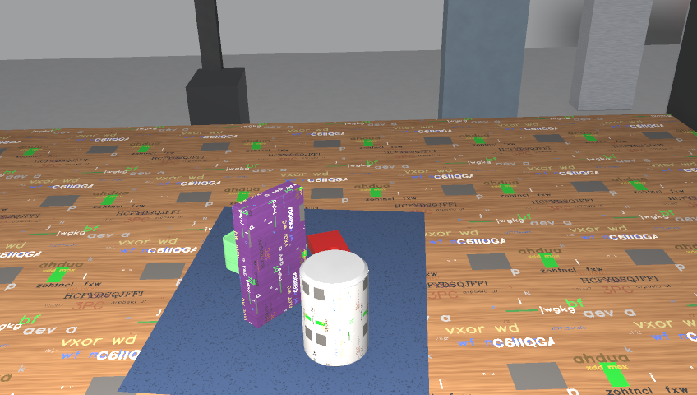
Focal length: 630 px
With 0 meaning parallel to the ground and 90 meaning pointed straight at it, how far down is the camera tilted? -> 27°.
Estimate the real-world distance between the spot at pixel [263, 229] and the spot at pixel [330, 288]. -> 11.8 centimeters.
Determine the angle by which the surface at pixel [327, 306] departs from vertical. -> 0°.
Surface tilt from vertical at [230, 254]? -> 0°.
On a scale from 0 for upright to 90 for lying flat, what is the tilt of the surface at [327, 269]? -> 90°.
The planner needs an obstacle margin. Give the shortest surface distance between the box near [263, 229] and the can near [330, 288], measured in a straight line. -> 5.6 centimeters.
